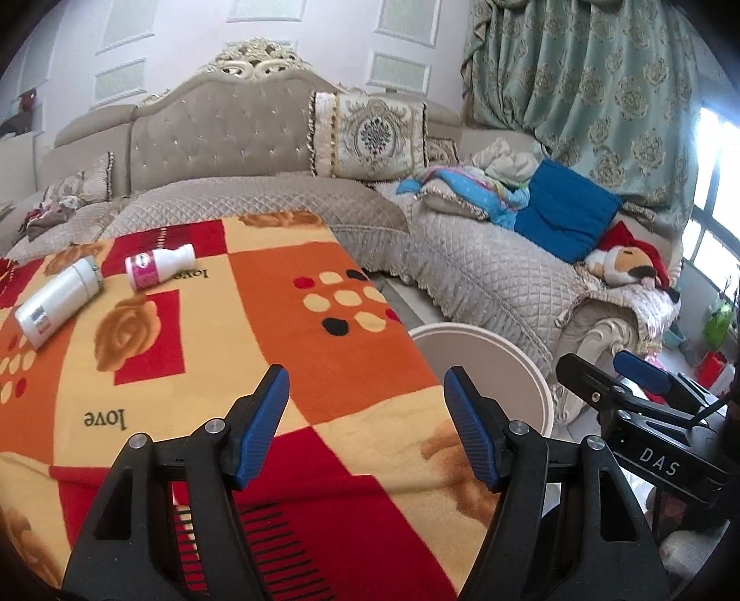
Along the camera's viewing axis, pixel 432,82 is 1.77m out.
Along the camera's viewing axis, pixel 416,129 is 1.60m out.
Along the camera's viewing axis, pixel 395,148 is 1.60m out.
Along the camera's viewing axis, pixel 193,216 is 1.03m out.
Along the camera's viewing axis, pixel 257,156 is 1.47m out.
